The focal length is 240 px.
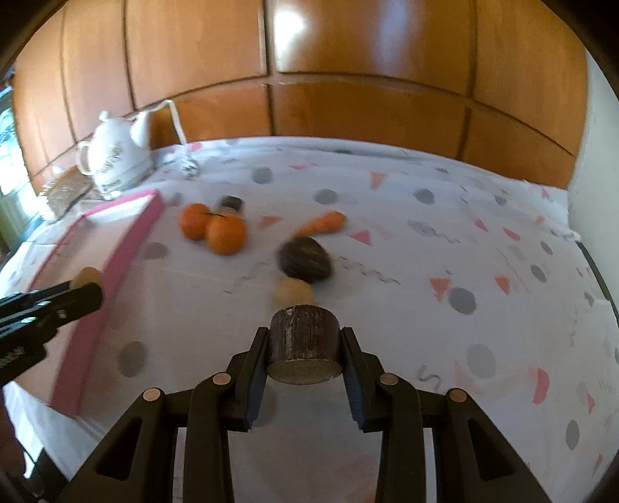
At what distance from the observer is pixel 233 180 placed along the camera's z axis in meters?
0.325

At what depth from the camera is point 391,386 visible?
0.072 m

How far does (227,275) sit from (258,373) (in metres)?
0.130

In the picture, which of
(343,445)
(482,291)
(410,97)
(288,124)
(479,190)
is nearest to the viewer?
(343,445)

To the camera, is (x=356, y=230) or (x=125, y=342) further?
(x=356, y=230)

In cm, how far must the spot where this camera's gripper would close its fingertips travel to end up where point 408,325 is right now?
8.6

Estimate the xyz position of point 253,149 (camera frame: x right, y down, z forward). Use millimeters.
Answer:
(-100, -237, 418)

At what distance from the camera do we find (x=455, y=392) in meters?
0.064

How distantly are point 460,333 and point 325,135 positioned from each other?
412 mm

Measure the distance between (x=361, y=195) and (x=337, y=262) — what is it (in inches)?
5.13

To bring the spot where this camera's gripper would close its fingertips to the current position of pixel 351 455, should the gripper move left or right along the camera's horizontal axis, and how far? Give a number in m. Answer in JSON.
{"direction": "right", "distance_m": 0.026}

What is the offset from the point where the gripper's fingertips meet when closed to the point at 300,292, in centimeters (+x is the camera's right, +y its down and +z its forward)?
(-0.4, -2.1, 3.7)

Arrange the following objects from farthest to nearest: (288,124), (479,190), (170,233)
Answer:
1. (288,124)
2. (479,190)
3. (170,233)

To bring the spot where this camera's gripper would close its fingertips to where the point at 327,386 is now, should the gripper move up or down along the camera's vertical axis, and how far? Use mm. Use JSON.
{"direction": "down", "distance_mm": 35}

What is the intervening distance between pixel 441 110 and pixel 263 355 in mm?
486

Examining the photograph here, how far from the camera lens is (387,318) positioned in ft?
0.559

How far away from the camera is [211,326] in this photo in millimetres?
165

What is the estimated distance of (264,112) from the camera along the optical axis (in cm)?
39.4

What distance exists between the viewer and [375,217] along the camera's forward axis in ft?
0.871

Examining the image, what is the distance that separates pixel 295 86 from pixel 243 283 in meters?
0.388

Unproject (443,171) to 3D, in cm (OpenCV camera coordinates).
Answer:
(25.4, -18.0, 35.3)

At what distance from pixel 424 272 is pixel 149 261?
0.273 metres

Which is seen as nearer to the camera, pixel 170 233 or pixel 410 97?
pixel 170 233

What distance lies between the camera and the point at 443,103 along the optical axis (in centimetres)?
30.5

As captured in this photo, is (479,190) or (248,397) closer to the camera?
(248,397)

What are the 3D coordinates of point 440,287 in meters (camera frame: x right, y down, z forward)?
(0.123, 0.016, 0.189)

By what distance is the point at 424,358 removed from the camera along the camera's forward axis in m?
0.145
